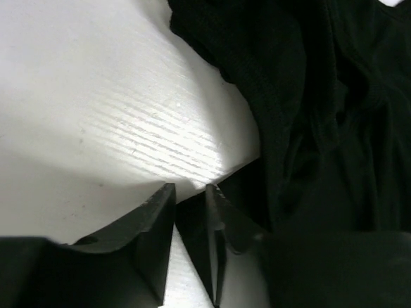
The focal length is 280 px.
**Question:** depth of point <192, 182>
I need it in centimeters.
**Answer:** The depth is 16.0cm.

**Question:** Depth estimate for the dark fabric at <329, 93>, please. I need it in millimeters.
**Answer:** Maybe 147mm.

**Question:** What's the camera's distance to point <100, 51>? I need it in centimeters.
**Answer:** Roughly 13.4cm.

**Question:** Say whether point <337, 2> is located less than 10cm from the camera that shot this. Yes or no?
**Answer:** no

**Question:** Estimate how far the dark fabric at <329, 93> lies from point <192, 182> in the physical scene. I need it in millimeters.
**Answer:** Close to 89mm.

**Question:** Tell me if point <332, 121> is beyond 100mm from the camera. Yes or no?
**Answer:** yes

